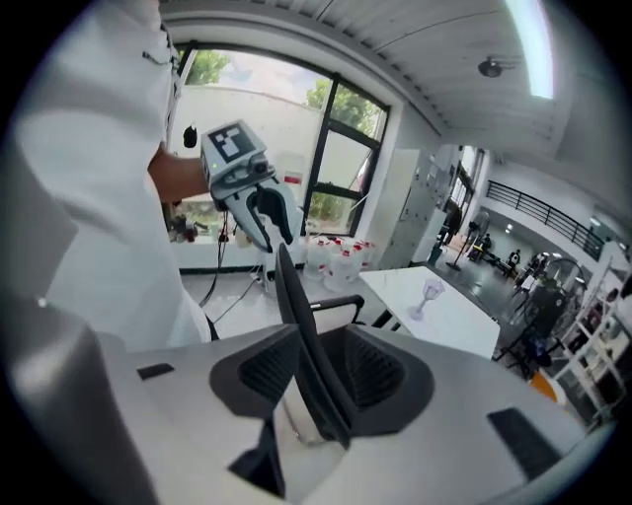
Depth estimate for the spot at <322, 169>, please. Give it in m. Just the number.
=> 1.836
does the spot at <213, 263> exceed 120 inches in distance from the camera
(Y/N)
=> N.
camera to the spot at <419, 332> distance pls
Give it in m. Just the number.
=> 0.459
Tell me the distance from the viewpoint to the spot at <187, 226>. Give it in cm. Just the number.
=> 115.8
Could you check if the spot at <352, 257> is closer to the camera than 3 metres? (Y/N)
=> Y.
